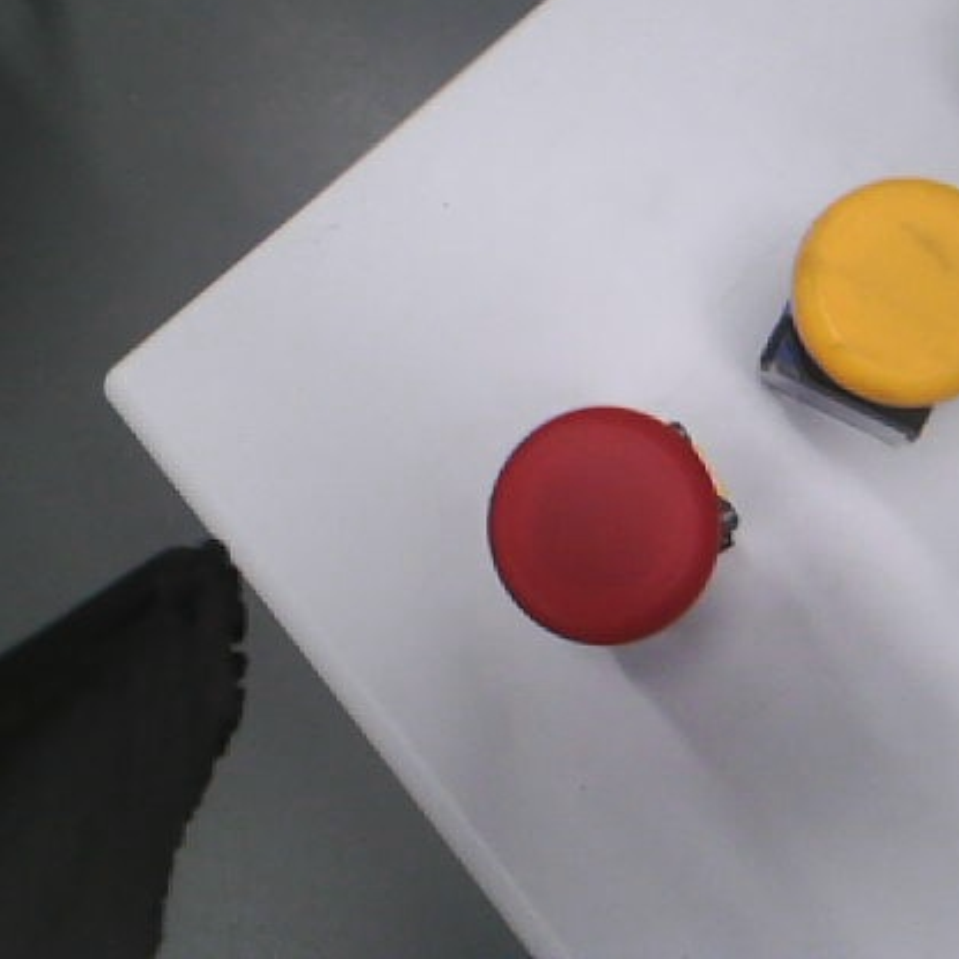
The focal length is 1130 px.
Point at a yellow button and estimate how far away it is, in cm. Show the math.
Pixel: (909, 273)
Opposite edges: (908, 180), (908, 406)
Apparent span = 406 - 180 = 226 px
Actual span ≈ 3.8 cm
Distance = focal length * actual span / apparent span = 1130 * 3.8 / 226 = 19.0 cm
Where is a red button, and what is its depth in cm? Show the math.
Pixel: (607, 522)
Opposite edges: (605, 409), (605, 642)
Apparent span = 642 - 409 = 233 px
Actual span ≈ 3.7 cm
Distance = focal length * actual span / apparent span = 1130 * 3.7 / 233 = 17.9 cm
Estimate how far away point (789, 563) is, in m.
0.25
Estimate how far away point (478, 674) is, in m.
0.25
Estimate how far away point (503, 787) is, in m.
0.25
